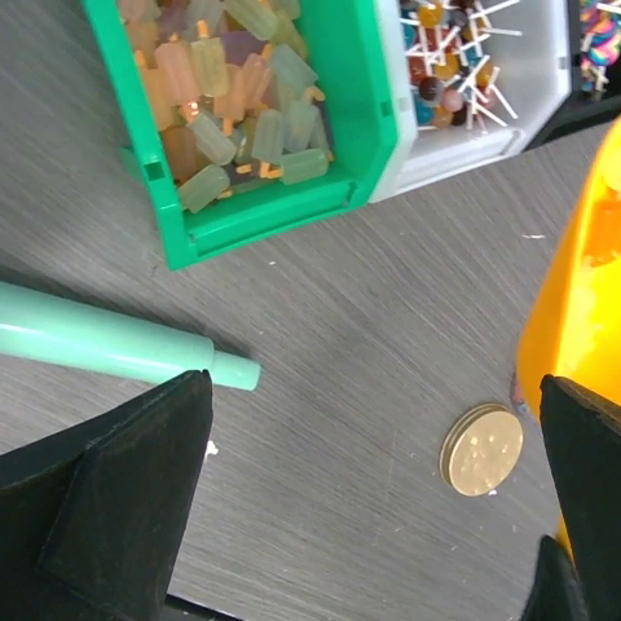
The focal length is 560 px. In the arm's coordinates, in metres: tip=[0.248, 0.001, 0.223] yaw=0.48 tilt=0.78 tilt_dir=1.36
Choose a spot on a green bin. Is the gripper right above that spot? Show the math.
Green bin: pixel (272, 210)
Spot straight below the gripper: (200, 264)
Offset right in the picture ≈ 0.036 m
Offset up in the picture ≈ 0.028 m
Picture right, in the arm's axes = (cos(yaw), sin(yaw)) = (cos(0.48), sin(0.48)) = (0.887, 0.462)
Picture up, in the arm's axes = (-sin(yaw), cos(yaw)) = (-0.462, 0.887)
Move = offset right × picture right + offset up × picture up = 0.036 × (0.887, 0.462) + 0.028 × (-0.462, 0.887) = (0.019, 0.041) m
New position = tip + move = (0.248, 0.001) + (0.019, 0.041) = (0.267, 0.042) m
Length of the move = √(0.019² + 0.041²) = 0.045 m
Lined up (within 0.02 m)? 0.045 ≥ 0.02, so no
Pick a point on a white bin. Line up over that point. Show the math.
White bin: pixel (439, 154)
Spot straight below the gripper: (200, 264)
Offset right in the picture ≈ 0.142 m
Offset up in the picture ≈ 0.054 m
Picture right, in the arm's axes = (cos(yaw), sin(yaw)) = (cos(0.48), sin(0.48)) = (0.887, 0.462)
Picture up, in the arm's axes = (-sin(yaw), cos(yaw)) = (-0.462, 0.887)
Move = offset right × picture right + offset up × picture up = 0.142 × (0.887, 0.462) + 0.054 × (-0.462, 0.887) = (0.101, 0.114) m
New position = tip + move = (0.248, 0.001) + (0.101, 0.114) = (0.349, 0.115) m
Length of the move = √(0.101² + 0.114²) = 0.152 m
Lined up already (within 0.02 m)? 0.152 ≥ 0.02, so no
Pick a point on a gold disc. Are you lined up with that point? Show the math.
Gold disc: pixel (481, 449)
Spot straight below the gripper: (200, 264)
Offset right in the picture ≈ 0.227 m
Offset up in the picture ≈ -0.192 m
Picture right, in the arm's axes = (cos(yaw), sin(yaw)) = (cos(0.48), sin(0.48)) = (0.887, 0.462)
Picture up, in the arm's axes = (-sin(yaw), cos(yaw)) = (-0.462, 0.887)
Move = offset right × picture right + offset up × picture up = 0.227 × (0.887, 0.462) + (-0.192) × (-0.462, 0.887) = (0.290, -0.065) m
New position = tip + move = (0.248, 0.001) + (0.290, -0.065) = (0.538, -0.064) m
Length of the move = √(0.290² + (-0.065)²) = 0.297 m
Lined up (within 0.02 m)? 0.297 ≥ 0.02, so no
